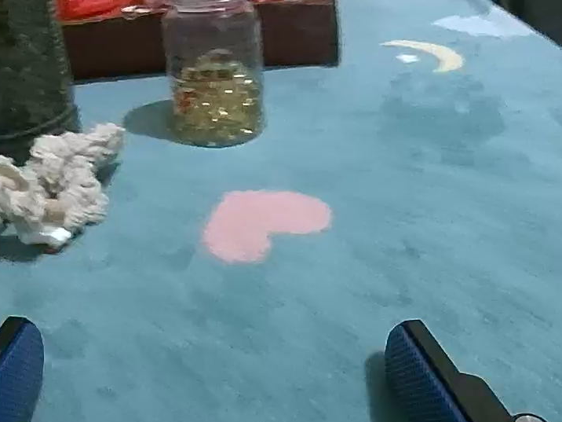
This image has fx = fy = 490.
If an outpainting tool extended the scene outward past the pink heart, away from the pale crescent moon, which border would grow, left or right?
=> left
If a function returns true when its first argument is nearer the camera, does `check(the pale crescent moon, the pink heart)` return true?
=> no
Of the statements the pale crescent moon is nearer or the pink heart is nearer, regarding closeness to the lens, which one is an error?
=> the pale crescent moon is nearer
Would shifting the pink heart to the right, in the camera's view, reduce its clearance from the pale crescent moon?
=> yes
